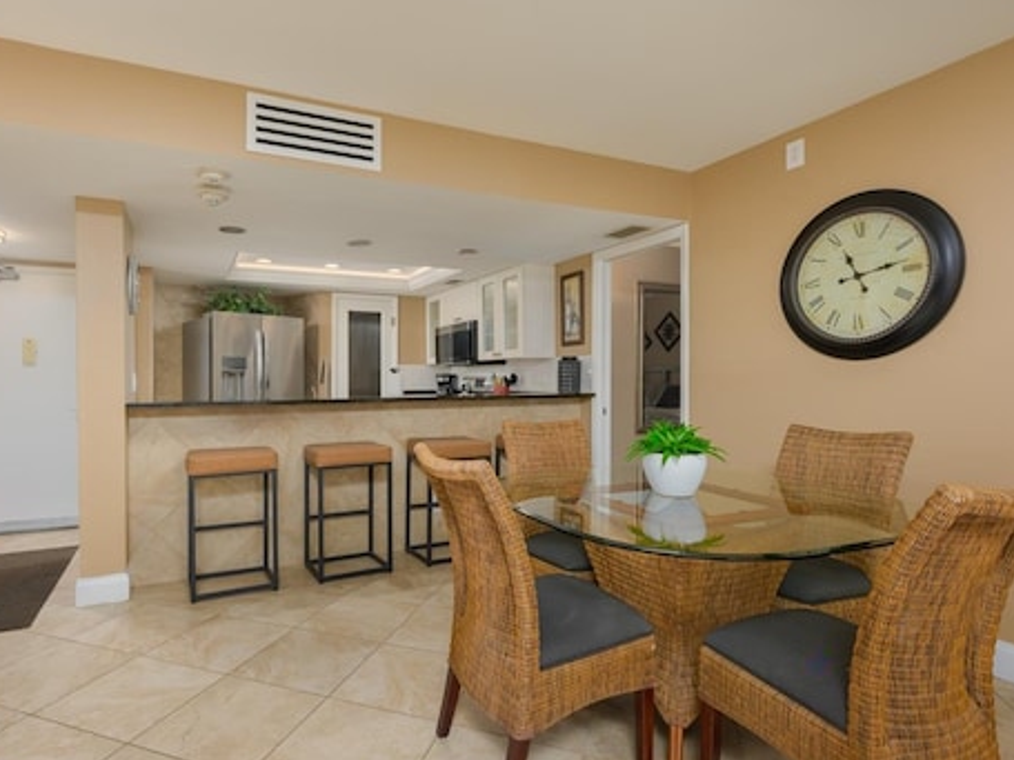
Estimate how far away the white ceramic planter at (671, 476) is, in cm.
205.7
